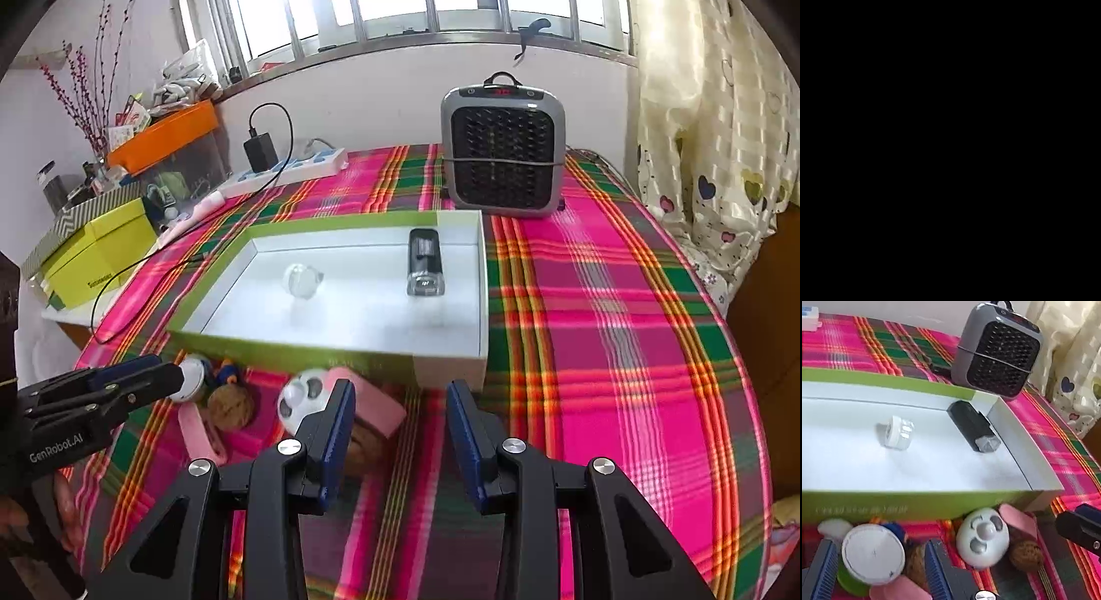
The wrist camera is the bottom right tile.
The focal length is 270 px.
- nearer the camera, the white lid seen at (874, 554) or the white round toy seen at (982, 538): the white lid
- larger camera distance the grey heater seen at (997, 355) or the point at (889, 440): the grey heater seen at (997, 355)
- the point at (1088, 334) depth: 68.6 cm
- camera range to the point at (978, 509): 20.3 cm
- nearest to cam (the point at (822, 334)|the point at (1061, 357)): the point at (822, 334)
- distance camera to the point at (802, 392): 22.6 cm
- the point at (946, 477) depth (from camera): 23.5 cm
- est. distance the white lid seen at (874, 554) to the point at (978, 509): 9.8 cm
